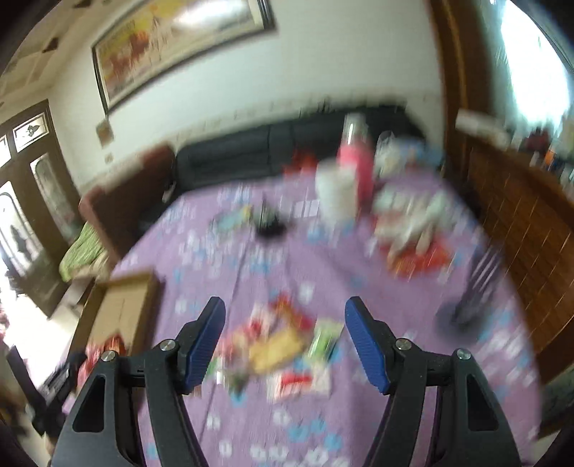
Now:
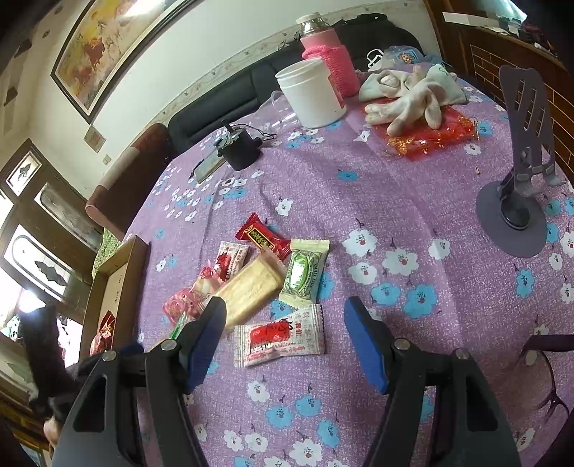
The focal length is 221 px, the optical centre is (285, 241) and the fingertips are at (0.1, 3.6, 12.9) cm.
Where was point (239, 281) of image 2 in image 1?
[270, 342]
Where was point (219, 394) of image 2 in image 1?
[248, 419]
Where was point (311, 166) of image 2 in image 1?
[328, 266]
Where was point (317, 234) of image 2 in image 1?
[331, 320]
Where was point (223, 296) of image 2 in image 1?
[256, 350]
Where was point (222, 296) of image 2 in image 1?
[257, 351]
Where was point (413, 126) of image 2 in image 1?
[407, 251]
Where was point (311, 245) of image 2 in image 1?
[330, 328]
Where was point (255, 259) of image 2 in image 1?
[282, 328]
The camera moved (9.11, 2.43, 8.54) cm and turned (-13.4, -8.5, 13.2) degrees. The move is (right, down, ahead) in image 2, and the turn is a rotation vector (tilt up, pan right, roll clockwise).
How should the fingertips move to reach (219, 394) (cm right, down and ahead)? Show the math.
Match in image 1: (248, 419)
Lens distortion: too large to triangulate
Estimated depth ~ 15.8 cm
Right of the camera ~ -5.9 cm
Down from the camera ~ 13.8 cm
Offset = (right, down, depth) - fingertips = (-5.9, 13.8, 15.8) - (0.1, 3.6, 12.9) = (-6.0, 10.2, 2.9) cm
If I closed now, would that point be between the fingertips? no
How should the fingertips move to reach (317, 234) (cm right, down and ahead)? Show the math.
Match in image 1: (331, 320)
Lens distortion: too large to triangulate
Estimated depth ~ 19.9 cm
Right of the camera = (x - centre x) * depth / focal length = (317 - 285) * 19.9 / 221 = 2.9 cm
Down from the camera = (y - centre y) * depth / focal length = (234 - 241) * 19.9 / 221 = -0.6 cm
Offset = (right, down, depth) - fingertips = (2.9, -0.6, 19.9) - (0.1, 3.6, 12.9) = (2.8, -4.2, 7.0) cm
If I closed now, would that point be between the fingertips? no
